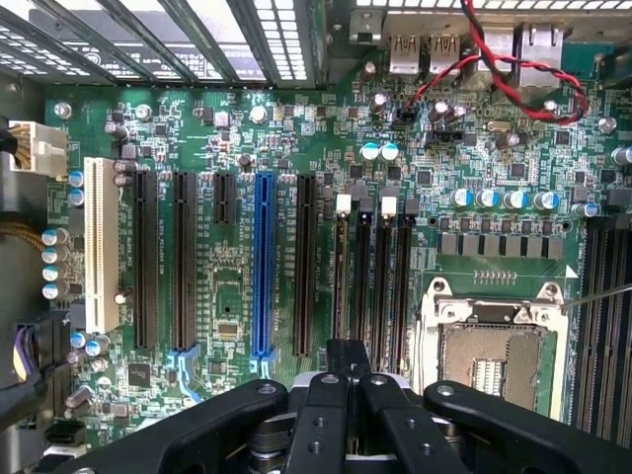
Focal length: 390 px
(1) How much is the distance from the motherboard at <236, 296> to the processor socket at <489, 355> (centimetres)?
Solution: It's about 13.3cm.
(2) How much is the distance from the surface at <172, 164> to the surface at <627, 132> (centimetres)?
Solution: It's about 22.6cm.
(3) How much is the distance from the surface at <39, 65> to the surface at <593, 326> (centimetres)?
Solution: It's about 28.9cm.
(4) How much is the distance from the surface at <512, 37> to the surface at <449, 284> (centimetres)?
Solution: It's about 11.4cm.
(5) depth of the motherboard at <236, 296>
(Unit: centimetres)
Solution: Somewhere near 20.2cm.
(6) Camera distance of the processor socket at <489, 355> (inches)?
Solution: That's 7.7in.
